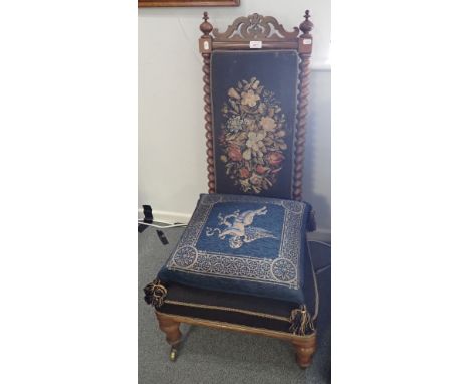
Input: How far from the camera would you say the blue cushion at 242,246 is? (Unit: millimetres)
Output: Close to 1491 mm.
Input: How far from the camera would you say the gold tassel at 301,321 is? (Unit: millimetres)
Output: Close to 1419 mm.
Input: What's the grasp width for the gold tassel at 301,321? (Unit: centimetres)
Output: About 6.6 cm.
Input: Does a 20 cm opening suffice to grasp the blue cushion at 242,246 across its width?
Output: nope
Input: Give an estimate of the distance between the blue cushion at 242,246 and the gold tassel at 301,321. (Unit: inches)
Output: roughly 11.2 in
